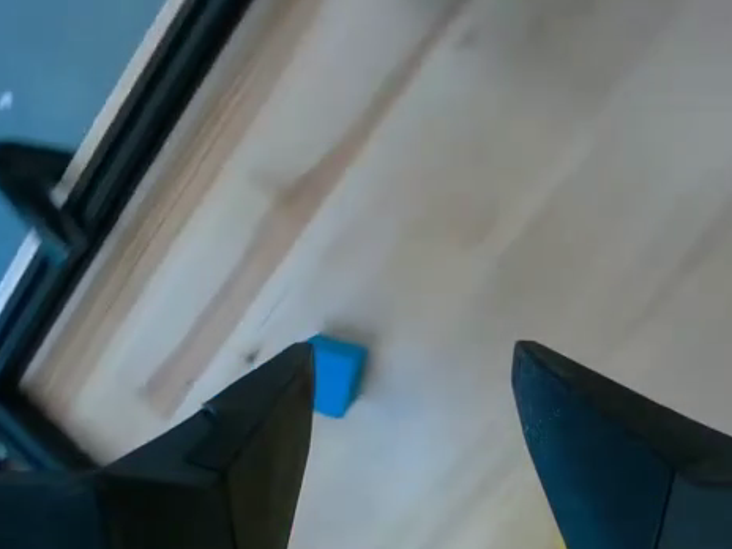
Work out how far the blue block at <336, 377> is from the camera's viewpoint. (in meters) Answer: 0.238
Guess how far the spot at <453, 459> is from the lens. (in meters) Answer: 0.255
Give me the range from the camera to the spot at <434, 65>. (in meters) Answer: 0.249
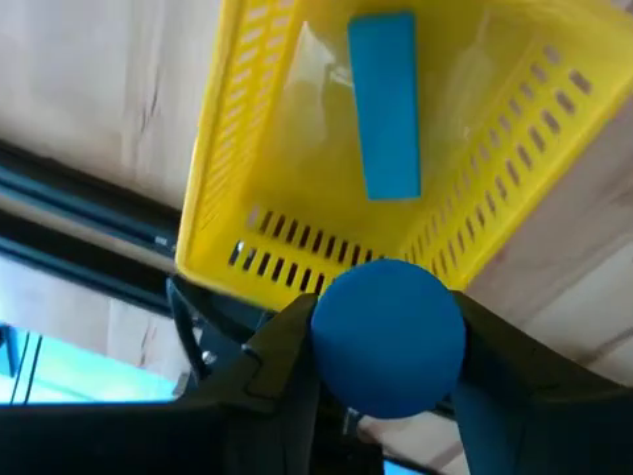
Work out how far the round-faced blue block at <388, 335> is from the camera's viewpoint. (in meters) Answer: 0.083
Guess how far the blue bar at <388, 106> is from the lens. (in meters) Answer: 0.164
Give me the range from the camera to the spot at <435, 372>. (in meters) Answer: 0.081
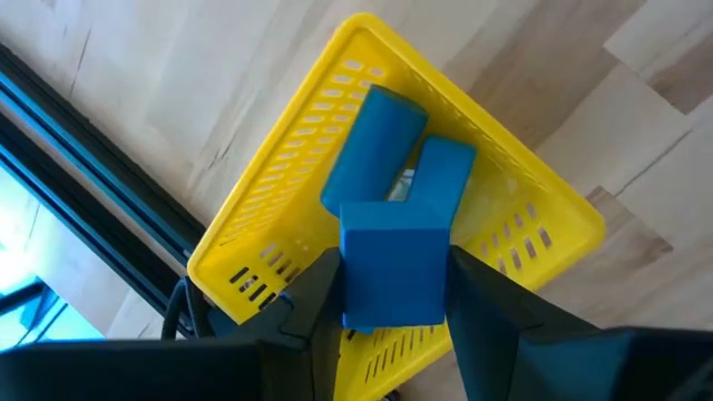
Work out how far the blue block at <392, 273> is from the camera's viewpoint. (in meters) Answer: 0.095
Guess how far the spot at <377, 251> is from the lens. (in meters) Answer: 0.094
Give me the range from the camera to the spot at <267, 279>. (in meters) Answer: 0.212
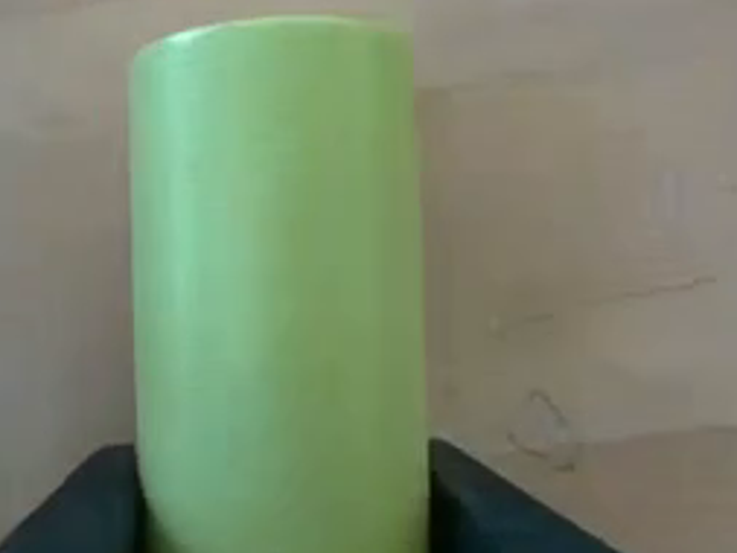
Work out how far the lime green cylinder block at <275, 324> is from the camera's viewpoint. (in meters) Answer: 0.081
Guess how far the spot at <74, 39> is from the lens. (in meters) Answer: 0.106
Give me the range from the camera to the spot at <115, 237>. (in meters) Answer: 0.105
